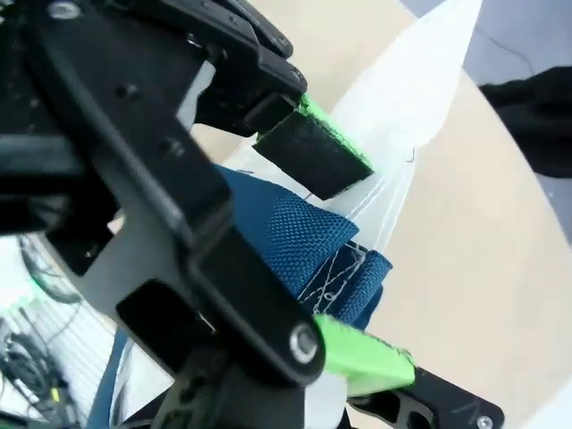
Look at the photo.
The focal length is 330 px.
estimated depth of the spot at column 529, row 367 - 0.359 meters
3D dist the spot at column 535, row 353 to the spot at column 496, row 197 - 0.257 meters
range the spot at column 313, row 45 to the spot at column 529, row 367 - 0.552 meters
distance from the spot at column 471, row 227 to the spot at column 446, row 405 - 0.330 meters
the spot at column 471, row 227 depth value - 0.355 meters
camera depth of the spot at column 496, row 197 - 0.343 meters
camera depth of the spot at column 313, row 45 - 0.346 meters
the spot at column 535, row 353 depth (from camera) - 0.354 meters
